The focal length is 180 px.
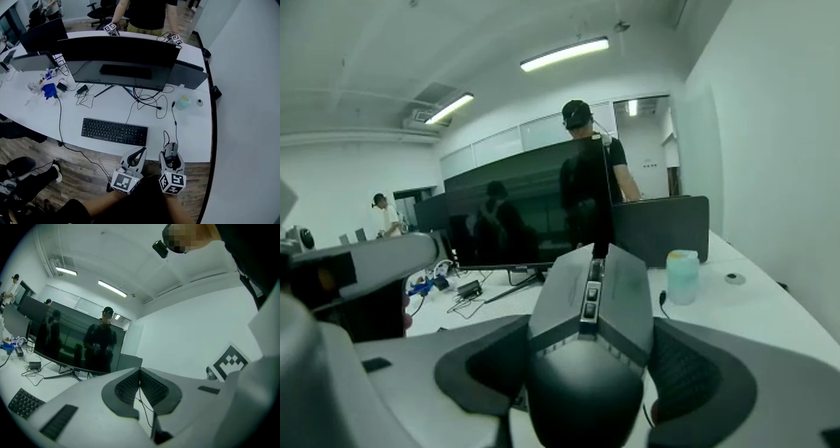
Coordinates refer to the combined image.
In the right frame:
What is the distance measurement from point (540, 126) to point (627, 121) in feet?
4.786

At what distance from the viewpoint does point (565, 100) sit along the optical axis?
2.618 meters

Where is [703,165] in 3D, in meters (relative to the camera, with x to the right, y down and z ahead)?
(1.816, -0.806, 1.826)

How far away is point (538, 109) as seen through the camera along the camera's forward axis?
2811 mm

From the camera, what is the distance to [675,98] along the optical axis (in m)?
1.993

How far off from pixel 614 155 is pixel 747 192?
4.197 ft

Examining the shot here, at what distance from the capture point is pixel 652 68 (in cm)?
197.7

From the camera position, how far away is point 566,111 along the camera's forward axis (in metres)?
0.967

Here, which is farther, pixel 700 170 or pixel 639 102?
pixel 639 102

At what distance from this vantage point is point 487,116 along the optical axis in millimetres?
3194

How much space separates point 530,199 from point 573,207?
0.131 meters

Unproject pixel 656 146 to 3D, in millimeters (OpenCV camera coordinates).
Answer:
(1514, -1298, 2522)

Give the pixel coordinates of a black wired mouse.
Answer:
(587, 349)

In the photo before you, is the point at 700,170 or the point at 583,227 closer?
the point at 583,227

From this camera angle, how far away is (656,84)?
6.681 ft

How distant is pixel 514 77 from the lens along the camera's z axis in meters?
2.781

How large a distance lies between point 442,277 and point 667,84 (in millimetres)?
3315

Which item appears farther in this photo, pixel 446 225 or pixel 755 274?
pixel 446 225
